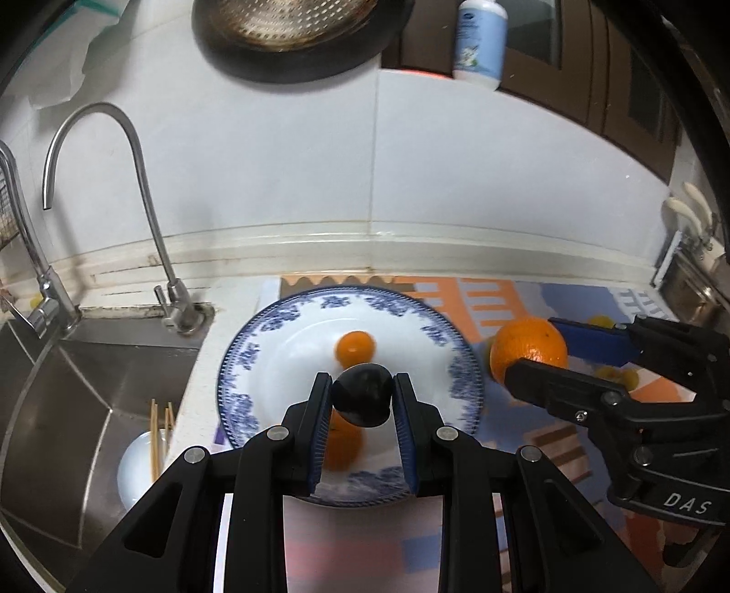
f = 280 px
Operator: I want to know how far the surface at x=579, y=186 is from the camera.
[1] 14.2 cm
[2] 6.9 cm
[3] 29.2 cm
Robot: [3] 29.2 cm
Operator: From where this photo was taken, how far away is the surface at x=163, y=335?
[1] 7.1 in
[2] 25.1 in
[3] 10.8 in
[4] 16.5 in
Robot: [3] 10.8 in
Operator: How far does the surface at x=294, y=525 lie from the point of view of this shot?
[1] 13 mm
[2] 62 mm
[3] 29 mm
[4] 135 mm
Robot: [4] 135 mm
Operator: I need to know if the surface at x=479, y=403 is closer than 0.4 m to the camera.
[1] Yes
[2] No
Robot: [1] Yes
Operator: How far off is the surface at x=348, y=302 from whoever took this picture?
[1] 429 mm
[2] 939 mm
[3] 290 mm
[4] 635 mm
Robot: [3] 290 mm
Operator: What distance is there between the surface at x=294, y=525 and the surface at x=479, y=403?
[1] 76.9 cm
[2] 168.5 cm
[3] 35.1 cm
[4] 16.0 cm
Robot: [4] 16.0 cm
